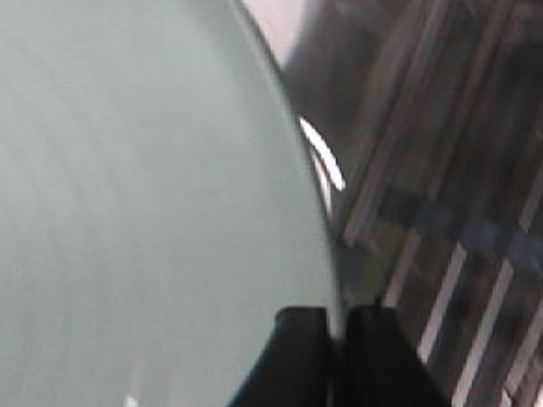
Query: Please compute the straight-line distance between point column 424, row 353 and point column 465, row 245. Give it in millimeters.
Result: ~43 mm.
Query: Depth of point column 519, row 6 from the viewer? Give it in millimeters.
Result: ~333 mm.
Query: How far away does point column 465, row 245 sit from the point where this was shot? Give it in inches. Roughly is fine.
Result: ~13 in.
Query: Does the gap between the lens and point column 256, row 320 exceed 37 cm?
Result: No.
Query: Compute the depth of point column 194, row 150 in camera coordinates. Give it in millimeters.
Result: ~154 mm.
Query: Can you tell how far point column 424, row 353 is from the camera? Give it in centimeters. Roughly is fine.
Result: ~34 cm.
